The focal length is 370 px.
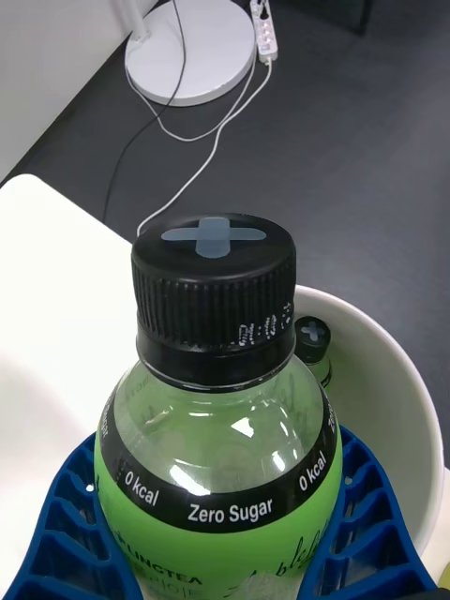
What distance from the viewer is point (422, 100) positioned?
137.2cm

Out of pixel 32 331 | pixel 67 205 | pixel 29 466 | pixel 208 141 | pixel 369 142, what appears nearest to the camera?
pixel 29 466

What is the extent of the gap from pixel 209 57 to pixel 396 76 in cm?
75.3

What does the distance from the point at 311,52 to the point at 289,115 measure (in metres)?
0.334

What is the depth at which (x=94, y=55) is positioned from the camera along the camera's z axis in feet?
5.209

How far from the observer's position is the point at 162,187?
142.6cm

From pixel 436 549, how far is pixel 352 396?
239mm

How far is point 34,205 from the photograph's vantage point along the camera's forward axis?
0.593 metres

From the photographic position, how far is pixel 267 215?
1.326 meters

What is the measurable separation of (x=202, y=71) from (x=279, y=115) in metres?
0.383

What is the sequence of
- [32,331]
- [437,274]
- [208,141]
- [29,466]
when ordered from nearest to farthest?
[29,466], [32,331], [437,274], [208,141]

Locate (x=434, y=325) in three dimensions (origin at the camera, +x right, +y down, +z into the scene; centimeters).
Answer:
(65.7, 6.9, 112.9)

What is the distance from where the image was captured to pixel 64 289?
54.3cm

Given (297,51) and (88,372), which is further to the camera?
(297,51)

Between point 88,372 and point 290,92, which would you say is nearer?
point 88,372

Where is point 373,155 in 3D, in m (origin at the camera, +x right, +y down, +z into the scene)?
(0.555, -0.541, 1.335)

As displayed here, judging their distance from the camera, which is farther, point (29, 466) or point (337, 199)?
point (337, 199)

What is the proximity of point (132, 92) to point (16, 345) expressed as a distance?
1451mm

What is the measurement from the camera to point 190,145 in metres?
1.466

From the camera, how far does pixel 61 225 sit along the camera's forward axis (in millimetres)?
575

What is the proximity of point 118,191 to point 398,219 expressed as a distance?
1.042m

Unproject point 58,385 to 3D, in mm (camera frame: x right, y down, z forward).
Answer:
(-224, 113, 504)

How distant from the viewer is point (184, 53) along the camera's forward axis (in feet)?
5.113
